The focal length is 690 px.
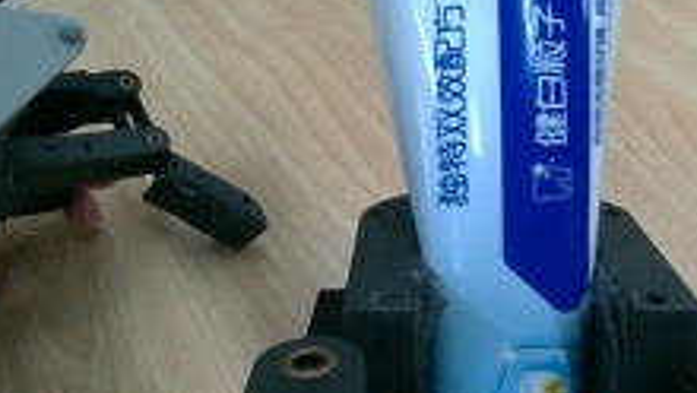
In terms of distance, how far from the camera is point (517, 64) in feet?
0.23

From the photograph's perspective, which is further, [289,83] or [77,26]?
[289,83]

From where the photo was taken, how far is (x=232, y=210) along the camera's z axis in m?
0.24

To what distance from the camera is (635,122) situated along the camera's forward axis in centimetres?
26.2

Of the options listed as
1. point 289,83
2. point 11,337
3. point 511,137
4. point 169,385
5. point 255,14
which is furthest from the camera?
point 255,14

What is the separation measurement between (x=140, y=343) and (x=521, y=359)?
0.642 ft

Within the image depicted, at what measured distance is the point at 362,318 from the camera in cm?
7.4

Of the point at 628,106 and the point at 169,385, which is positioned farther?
the point at 628,106

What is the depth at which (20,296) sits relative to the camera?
10.65 inches

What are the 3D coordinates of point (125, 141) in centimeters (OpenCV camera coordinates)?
(-7.1, -1.8, 23.4)

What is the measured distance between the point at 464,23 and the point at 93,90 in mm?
190

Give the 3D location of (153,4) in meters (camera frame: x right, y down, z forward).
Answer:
(-0.103, -0.103, 0.385)

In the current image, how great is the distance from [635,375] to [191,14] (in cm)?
34.1

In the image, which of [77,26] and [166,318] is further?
[166,318]

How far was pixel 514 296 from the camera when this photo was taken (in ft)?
0.25

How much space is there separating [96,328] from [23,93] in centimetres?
11.6

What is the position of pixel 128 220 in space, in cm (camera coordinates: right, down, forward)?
(-8.6, 1.0, 28.5)

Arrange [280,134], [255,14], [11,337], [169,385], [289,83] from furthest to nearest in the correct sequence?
[255,14], [289,83], [280,134], [11,337], [169,385]

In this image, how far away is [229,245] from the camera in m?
0.26

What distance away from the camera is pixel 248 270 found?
0.841ft

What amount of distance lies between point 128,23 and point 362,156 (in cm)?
17.3

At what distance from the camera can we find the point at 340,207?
267 mm

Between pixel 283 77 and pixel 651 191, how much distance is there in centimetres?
17.1
